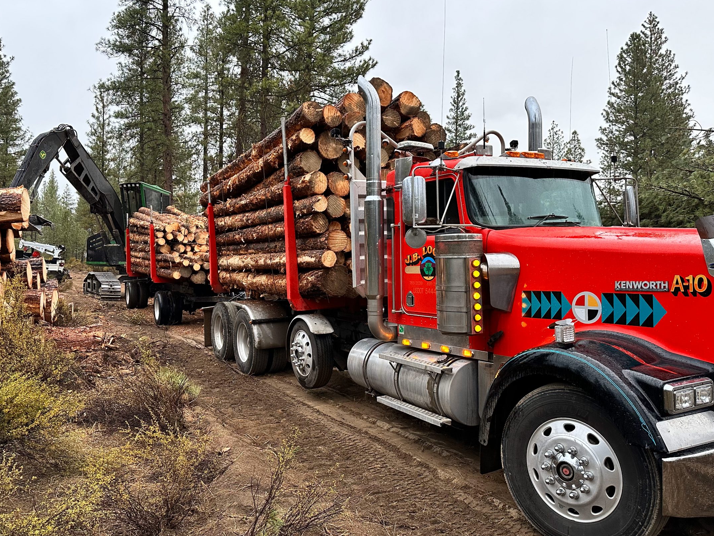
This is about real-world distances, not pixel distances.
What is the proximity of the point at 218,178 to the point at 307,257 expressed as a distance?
4514mm

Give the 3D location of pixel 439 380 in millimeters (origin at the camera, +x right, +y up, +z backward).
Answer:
(731, -1002, -4810)

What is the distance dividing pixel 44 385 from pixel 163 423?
3.72 ft

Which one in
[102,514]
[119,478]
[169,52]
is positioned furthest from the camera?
[169,52]

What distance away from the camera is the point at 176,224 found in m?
14.7

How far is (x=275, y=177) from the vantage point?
8.06m

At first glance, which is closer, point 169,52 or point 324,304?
point 324,304

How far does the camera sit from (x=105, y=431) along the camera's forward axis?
5.22 meters

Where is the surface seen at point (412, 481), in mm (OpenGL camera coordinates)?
(463, -1807, -4553)

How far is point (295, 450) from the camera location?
5.12 m

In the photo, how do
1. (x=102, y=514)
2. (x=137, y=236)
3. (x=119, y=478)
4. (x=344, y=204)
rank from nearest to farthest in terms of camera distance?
(x=102, y=514) → (x=119, y=478) → (x=344, y=204) → (x=137, y=236)

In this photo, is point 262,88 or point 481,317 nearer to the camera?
point 481,317

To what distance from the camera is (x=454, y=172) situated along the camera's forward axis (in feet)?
16.3

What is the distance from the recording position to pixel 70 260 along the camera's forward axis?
40.2m

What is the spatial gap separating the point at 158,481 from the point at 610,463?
3201 millimetres

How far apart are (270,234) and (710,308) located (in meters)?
6.01

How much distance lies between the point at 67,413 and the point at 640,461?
15.8 feet

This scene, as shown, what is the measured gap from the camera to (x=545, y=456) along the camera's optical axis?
3524 millimetres

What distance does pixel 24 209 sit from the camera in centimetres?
805

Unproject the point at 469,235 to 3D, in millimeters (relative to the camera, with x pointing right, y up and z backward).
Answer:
(931, 270, -4476)

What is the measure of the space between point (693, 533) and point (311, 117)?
18.5ft

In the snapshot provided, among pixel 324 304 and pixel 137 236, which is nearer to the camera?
pixel 324 304

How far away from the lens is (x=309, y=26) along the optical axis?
17842 millimetres
